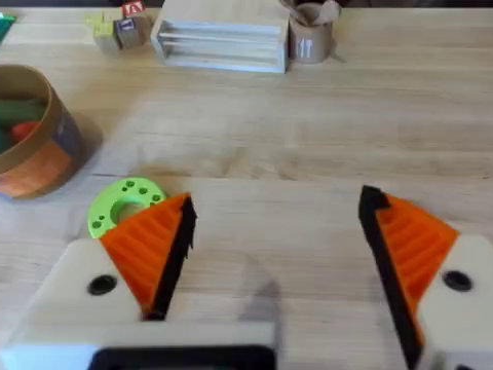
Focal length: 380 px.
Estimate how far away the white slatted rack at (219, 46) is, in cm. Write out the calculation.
Real size ≈ 18.8 cm
Opposite edges: (151, 37), (288, 37)
Size in pixels = 288 - 151 = 137 px
Depth = focal length * real size / size in pixels = 380 * 18.8 / 137 = 52.1 cm
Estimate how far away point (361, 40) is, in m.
0.574
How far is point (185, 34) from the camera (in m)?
0.537
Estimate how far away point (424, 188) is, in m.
0.450
